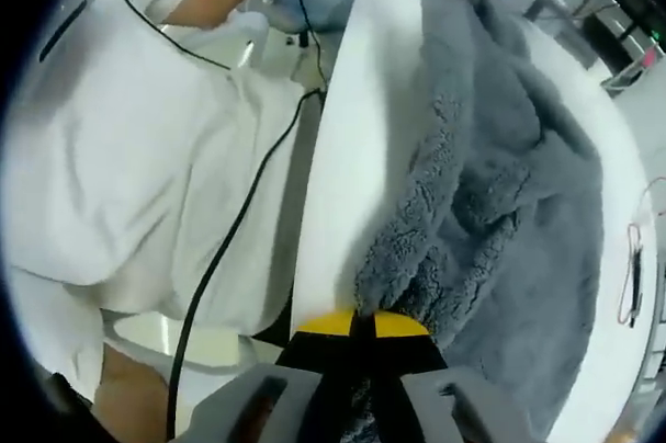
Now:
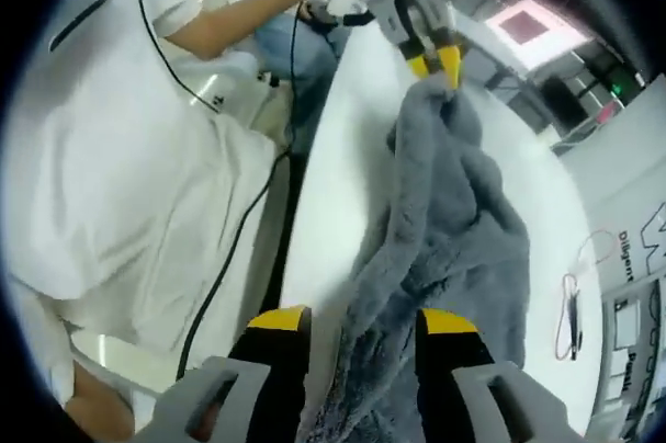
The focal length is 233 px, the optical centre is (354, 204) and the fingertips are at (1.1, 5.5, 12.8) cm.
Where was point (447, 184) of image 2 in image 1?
[500, 97]
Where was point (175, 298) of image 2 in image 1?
[206, 252]
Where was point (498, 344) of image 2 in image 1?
[570, 299]
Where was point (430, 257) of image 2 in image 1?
[493, 181]
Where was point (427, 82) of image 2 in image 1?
out of view
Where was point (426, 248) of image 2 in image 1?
[486, 170]
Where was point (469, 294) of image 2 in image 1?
[540, 233]
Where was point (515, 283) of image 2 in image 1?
[590, 222]
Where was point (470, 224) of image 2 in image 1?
[535, 143]
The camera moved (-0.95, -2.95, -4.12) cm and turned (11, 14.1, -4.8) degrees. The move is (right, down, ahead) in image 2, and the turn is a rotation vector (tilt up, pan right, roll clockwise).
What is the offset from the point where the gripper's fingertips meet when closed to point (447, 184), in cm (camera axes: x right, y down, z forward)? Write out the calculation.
Same point in image 1: (500, 97)
Lens distortion: too large to triangulate
Depth by eye: about 22.5 cm
Right of the camera: about 9.4 cm
Down from the camera: about -2.0 cm
From the fingertips = (right, down, depth) - fingertips = (9.4, -2.0, 22.5) - (1.1, 5.5, 12.8) = (8.3, -7.5, 9.7) cm
Between the fingers? no
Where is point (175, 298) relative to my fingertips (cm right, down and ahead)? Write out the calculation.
Same point in image 1: (206, 252)
Lens distortion: too large to triangulate
Depth by eye: about 17.6 cm
Right of the camera: about -18.9 cm
Down from the camera: about 10.0 cm
From the fingertips = (right, down, depth) - fingertips = (-18.9, 10.0, 17.6) - (1.1, 5.5, 12.8) = (-20.0, 4.5, 4.8) cm
Between the fingers? no
